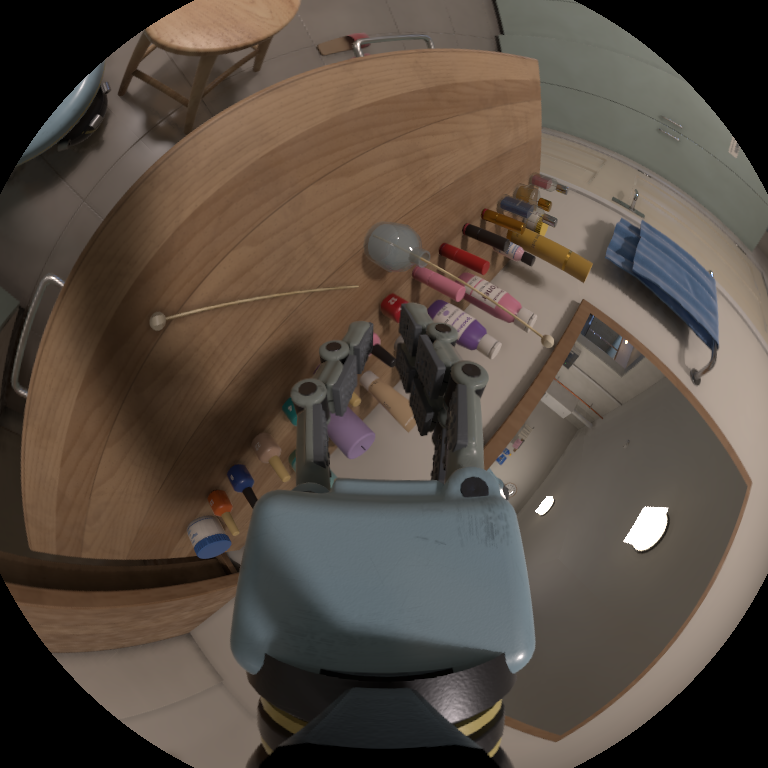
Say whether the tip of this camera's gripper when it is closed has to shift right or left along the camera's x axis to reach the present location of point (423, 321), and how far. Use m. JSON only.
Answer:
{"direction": "right", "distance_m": 0.018}

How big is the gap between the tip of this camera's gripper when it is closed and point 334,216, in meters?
0.14

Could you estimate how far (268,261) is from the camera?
0.18 meters

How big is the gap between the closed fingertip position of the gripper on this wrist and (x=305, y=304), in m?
0.13

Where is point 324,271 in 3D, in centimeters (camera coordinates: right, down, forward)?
(-5.7, -10.8, 22.8)

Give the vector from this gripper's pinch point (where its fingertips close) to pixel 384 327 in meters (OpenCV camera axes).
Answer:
(0.000, -0.056, 0.211)

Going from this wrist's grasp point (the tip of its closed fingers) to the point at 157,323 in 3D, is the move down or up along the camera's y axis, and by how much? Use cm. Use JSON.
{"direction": "up", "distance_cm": 2.0}

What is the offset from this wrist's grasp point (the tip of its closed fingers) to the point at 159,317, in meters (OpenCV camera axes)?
(-0.161, -0.024, -0.013)

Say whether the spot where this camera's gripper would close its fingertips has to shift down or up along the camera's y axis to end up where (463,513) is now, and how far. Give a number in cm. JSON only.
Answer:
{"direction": "down", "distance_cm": 5.2}

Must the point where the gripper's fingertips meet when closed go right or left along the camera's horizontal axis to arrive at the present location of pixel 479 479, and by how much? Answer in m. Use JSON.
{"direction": "right", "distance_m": 0.024}

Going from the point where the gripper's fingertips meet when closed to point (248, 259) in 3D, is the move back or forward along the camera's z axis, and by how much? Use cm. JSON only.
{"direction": "forward", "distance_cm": 2.3}

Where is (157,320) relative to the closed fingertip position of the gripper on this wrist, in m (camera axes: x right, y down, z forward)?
(-0.162, -0.022, -0.014)

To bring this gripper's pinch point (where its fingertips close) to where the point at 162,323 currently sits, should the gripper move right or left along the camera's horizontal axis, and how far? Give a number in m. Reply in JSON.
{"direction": "left", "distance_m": 0.160}

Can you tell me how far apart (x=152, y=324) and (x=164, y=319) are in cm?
1.0

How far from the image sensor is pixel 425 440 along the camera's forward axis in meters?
0.45

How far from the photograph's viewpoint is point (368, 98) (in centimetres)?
12.1

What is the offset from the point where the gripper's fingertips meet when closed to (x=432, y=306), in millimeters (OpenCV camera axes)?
(78, -103, 258)

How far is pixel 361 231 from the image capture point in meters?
0.23
